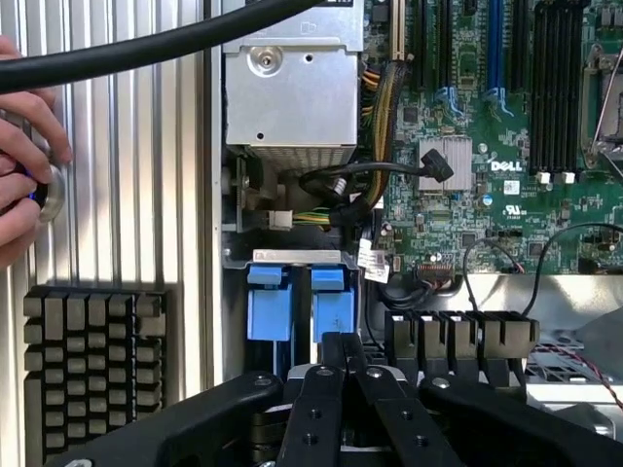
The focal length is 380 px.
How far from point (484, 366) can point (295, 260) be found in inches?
6.36

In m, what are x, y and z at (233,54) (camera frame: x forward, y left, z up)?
(0.179, 0.037, 0.086)

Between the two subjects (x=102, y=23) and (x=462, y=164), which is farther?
(x=102, y=23)

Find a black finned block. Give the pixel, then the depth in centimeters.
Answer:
(93, 361), 32.7 centimeters

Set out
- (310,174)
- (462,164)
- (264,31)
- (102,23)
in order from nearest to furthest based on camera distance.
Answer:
1. (264,31)
2. (310,174)
3. (462,164)
4. (102,23)

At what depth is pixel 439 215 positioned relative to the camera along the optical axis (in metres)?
0.331

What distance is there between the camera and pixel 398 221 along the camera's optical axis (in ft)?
1.090

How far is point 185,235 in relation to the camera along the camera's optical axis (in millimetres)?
355

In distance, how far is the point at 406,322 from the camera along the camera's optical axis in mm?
262

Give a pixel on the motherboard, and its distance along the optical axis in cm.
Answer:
[487, 146], 32.7 cm

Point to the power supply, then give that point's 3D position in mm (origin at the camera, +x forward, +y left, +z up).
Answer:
[287, 88], at (180, 11, 71)

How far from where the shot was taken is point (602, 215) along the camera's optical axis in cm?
32.9

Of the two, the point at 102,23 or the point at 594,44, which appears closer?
the point at 594,44

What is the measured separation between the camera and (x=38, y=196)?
0.331 metres

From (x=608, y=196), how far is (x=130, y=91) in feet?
1.430

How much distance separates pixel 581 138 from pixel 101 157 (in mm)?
427

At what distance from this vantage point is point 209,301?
14.00 inches

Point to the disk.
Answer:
[333, 306]

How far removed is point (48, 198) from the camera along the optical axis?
336mm

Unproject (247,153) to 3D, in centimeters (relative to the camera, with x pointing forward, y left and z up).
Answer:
(20.5, 3.4, 4.5)

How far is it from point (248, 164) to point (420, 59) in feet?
0.632
